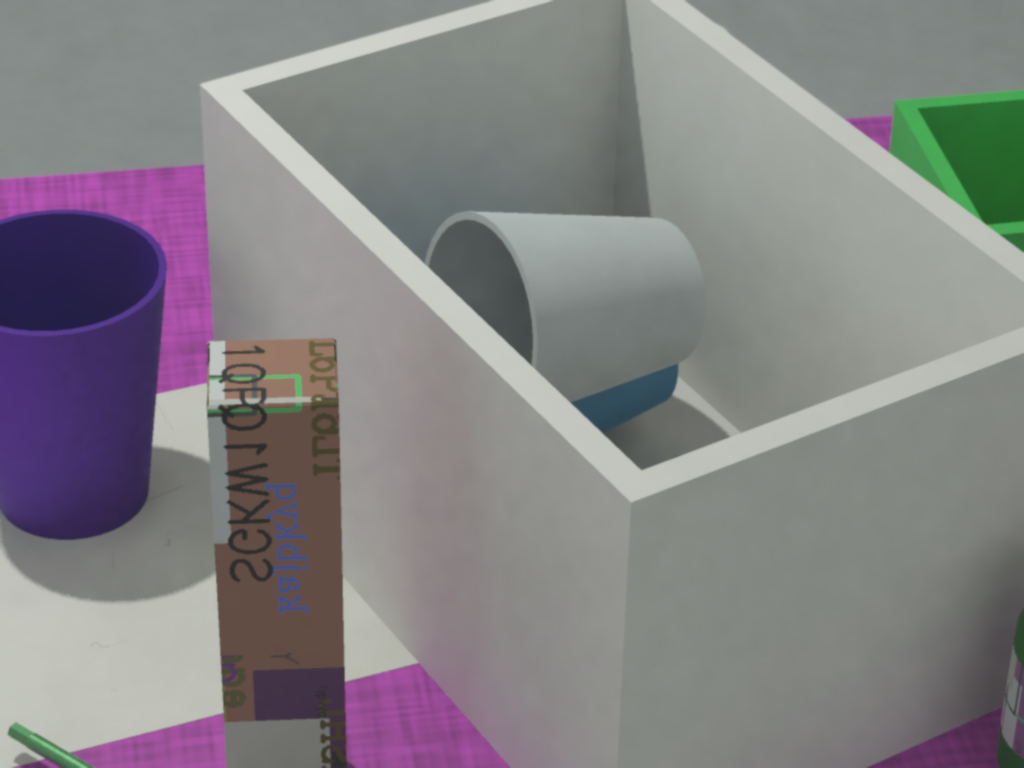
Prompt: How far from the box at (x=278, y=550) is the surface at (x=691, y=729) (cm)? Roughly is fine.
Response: 16 cm

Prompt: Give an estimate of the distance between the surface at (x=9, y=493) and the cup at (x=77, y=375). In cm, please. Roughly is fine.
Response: 8 cm

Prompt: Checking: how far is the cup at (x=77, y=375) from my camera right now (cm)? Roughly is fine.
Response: 111 cm

